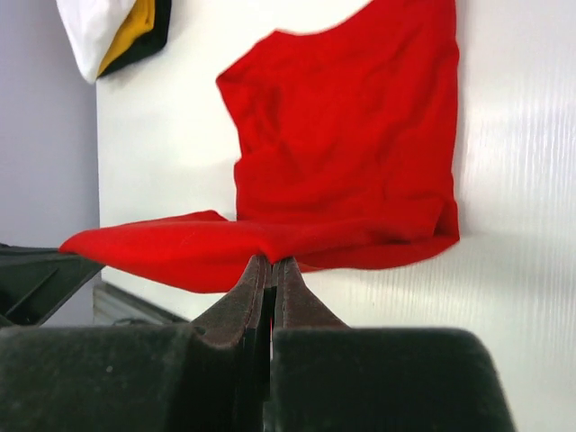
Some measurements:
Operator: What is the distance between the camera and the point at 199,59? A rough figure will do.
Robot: 48 cm
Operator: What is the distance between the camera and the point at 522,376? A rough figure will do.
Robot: 26 cm
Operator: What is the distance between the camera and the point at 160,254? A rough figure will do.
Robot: 20 cm
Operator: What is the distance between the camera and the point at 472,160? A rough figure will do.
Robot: 27 cm
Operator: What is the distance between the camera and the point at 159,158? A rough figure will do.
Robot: 56 cm
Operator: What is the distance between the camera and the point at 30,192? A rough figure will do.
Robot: 66 cm
